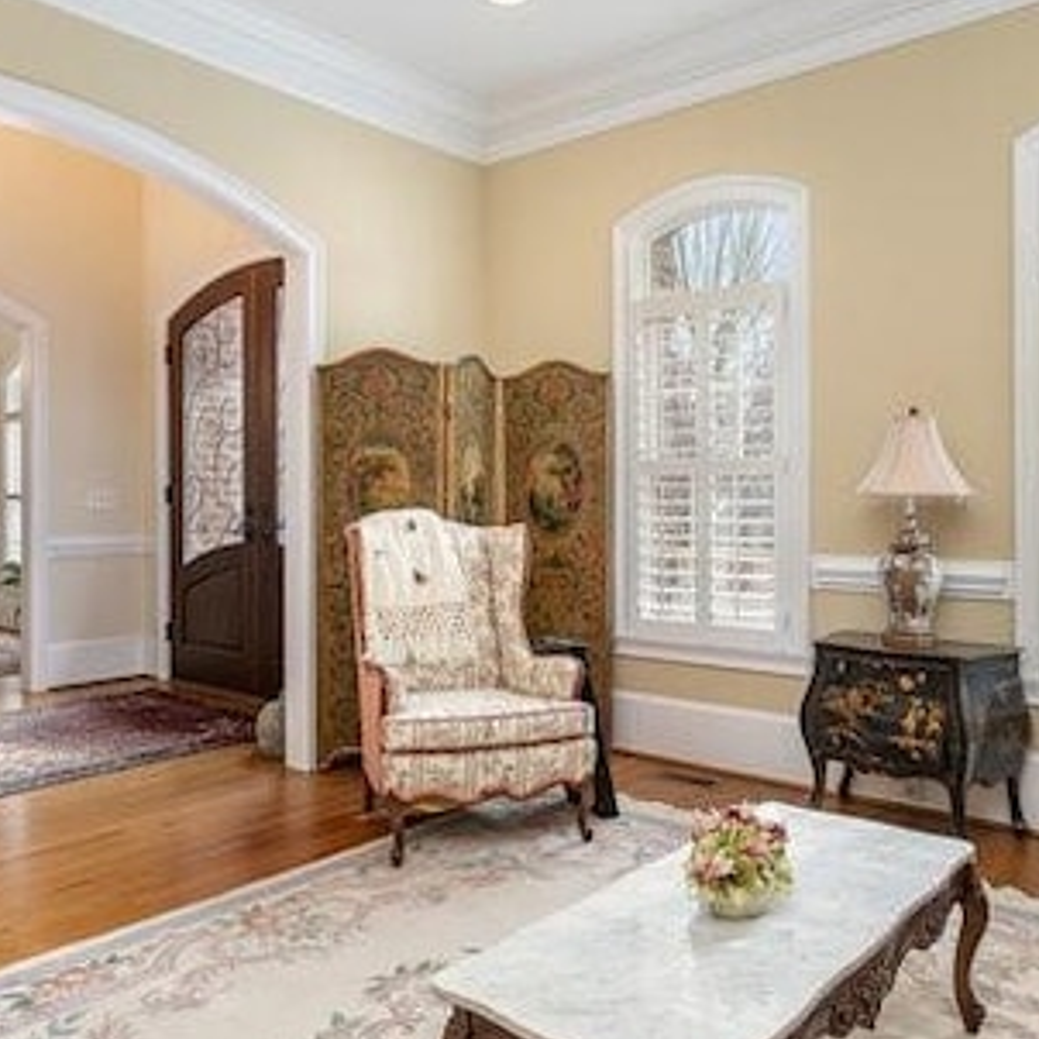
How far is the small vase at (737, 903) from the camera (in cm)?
213.9
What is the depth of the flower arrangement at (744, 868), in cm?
217.4
